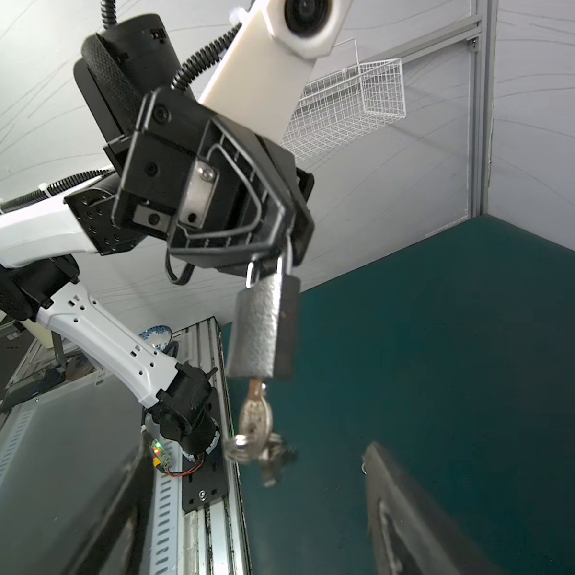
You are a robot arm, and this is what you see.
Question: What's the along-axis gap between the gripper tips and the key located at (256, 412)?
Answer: The key located at (256, 412) is 0.8 centimeters ahead.

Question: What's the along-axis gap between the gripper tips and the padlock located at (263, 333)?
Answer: The padlock located at (263, 333) is 1.6 centimeters ahead.

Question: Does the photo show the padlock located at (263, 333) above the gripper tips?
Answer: Yes.

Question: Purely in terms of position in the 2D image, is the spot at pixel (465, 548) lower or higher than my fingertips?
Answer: The spot at pixel (465, 548) is lower in the 2D image.

